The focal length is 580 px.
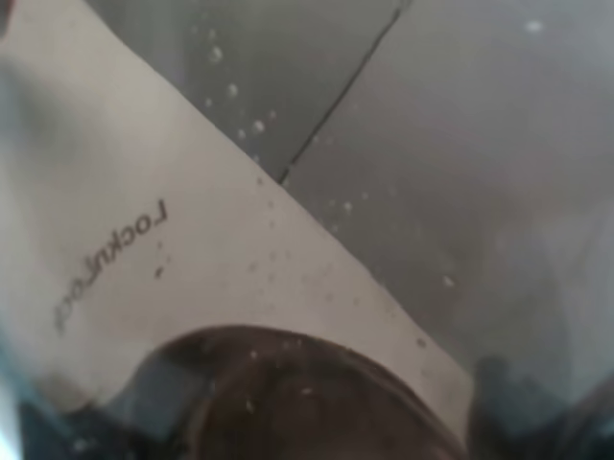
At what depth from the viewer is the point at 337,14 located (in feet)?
1.606

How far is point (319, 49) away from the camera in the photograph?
50.1 cm

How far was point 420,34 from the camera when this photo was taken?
0.463m

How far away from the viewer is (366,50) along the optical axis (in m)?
0.485

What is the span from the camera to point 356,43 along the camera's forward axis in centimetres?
48.7

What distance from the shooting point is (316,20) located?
49.7 cm

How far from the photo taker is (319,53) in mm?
502

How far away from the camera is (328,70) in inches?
19.77

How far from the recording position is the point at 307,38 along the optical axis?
0.503 m
